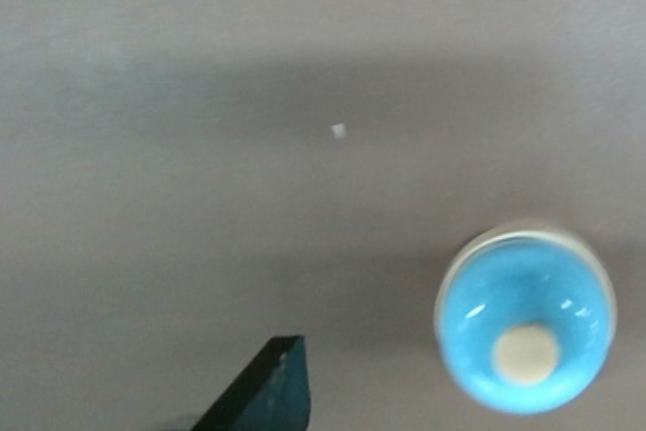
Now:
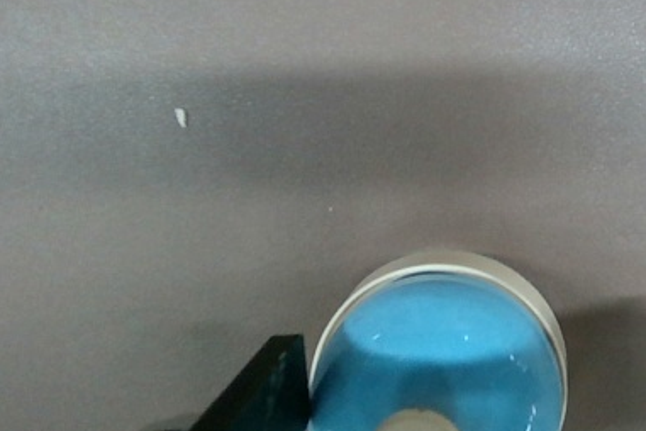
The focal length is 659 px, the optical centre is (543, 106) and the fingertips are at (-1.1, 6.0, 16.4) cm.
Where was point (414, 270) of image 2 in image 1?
[502, 237]
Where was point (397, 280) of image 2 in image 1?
[491, 245]
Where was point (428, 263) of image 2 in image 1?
[510, 232]
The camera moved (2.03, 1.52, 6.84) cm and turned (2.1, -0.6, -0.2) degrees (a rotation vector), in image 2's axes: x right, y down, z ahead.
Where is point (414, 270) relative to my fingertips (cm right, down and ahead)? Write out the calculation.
In image 1: (502, 237)
Lens distortion: small
With the camera's turn undone = (502, 237) rotated by (-2.1, 0.6, 0.2) degrees = (508, 262)
Shift in x = 508 − 414 = 94 px
Pixels from centre = 508 − 543 = -35 px
Depth = (focal length × move right − pixels from centre × move ahead) ÷ shift = (659 × 2.03 − (-35) × 6.84) ÷ 94 = (1337.77 − (-239.4)) ÷ 94 = 1577.17 ÷ 94 = 16.8 cm
Right of the camera = (x − centre x) × depth ÷ focal length = (414 − 543) × 16.8 ÷ 659 = -3.3 cm
Down from the camera = (y − centre y) × depth ÷ focal length = (270 − 106) × 16.8 ÷ 659 = 4.2 cm
From the fingertips = (right, down, depth) − fingertips = (-3.3, 4.2, 16.8) − (-1.1, 6.0, 16.4) = (-2.2, -1.8, 0.4) cm
Between the fingers? maybe
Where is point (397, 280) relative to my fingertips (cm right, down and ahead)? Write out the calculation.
In image 1: (491, 245)
Lens distortion: small
With the camera's turn undone = (491, 245) rotated by (-2.1, 0.6, 0.2) degrees = (497, 270)
Shift in x = 497 − 397 = 100 px
Pixels from centre = 497 − 543 = -46 px
Depth = (focal length × move right − pixels from centre × move ahead) ÷ shift = (659 × 2.03 − (-46) × 6.84) ÷ 100 = (1337.77 − (-314.64)) ÷ 100 = 1652.41 ÷ 100 = 16.5 cm
Right of the camera = (x − centre x) × depth ÷ focal length = (397 − 543) × 16.5 ÷ 659 = -3.7 cm
Down from the camera = (y − centre y) × depth ÷ focal length = (280 − 106) × 16.5 ÷ 659 = 4.4 cm
From the fingertips = (right, down, depth) − fingertips = (-3.7, 4.4, 16.5) − (-1.1, 6.0, 16.4) = (-2.6, -1.6, 0.1) cm
Between the fingers? maybe
